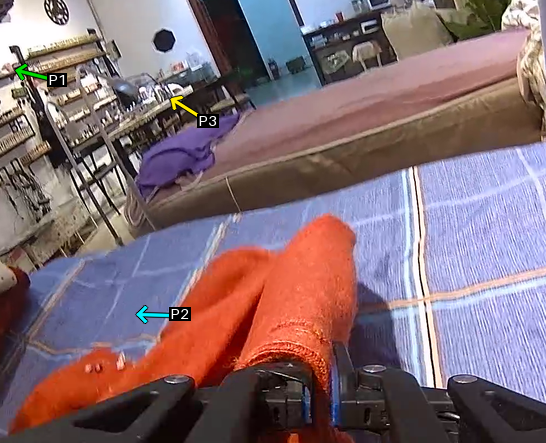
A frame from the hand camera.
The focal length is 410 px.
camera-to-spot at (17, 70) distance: 322 cm
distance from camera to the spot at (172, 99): 354 cm
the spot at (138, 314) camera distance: 53 cm
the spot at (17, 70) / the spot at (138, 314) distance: 383 cm
